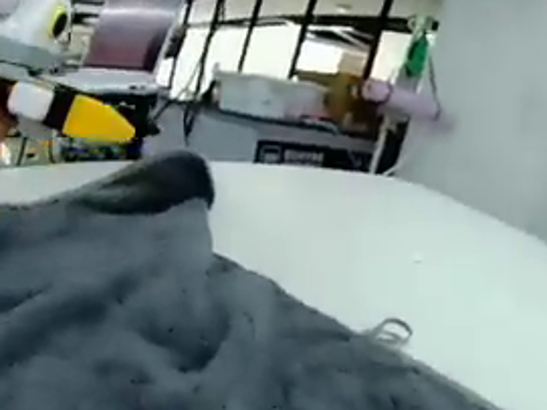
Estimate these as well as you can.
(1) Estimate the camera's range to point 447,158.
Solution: 8.6 ft
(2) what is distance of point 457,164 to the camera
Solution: 8.5 ft
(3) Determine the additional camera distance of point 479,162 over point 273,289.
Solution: 7.2 ft
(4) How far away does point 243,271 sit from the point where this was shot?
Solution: 1.1 ft
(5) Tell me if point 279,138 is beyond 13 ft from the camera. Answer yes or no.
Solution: no
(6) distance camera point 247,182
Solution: 2.3 ft
